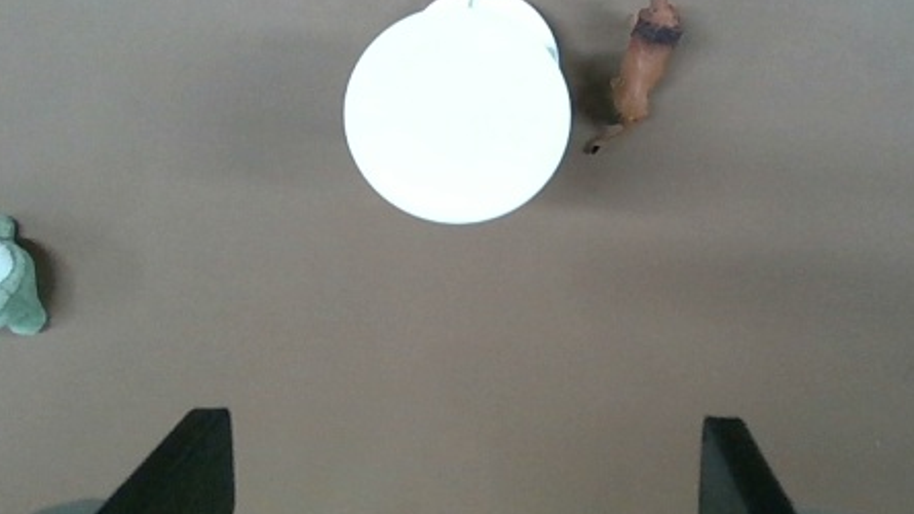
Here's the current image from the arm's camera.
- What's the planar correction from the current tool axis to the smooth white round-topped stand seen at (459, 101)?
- To point right at the smooth white round-topped stand seen at (459, 101), I need to shift 0.020 m left and 0.071 m up.
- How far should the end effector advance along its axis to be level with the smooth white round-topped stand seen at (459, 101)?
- Depth-wise, along the approach, the smooth white round-topped stand seen at (459, 101) lies in front of the fingers by 0.246 m.
